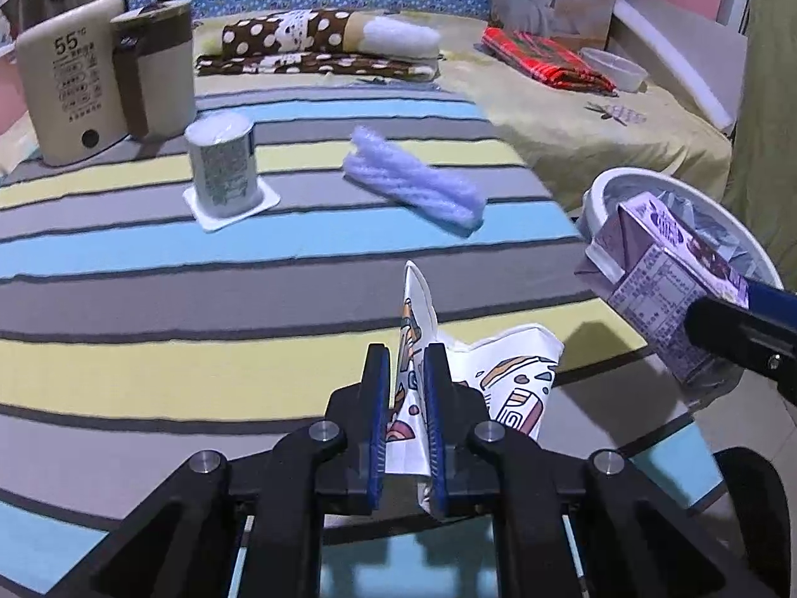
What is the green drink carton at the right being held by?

The carton is purple rather than green, and it is held by a black gripper.

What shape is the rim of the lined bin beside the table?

Round

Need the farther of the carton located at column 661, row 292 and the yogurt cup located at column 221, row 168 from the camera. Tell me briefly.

The yogurt cup.

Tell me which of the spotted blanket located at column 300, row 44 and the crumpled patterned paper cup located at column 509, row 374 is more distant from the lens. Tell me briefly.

Looks like the spotted blanket.

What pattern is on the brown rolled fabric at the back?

It has white polka dots.

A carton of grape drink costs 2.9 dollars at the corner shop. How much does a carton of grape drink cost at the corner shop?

2.9 dollars

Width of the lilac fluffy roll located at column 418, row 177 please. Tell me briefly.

About 3.2 cm across.

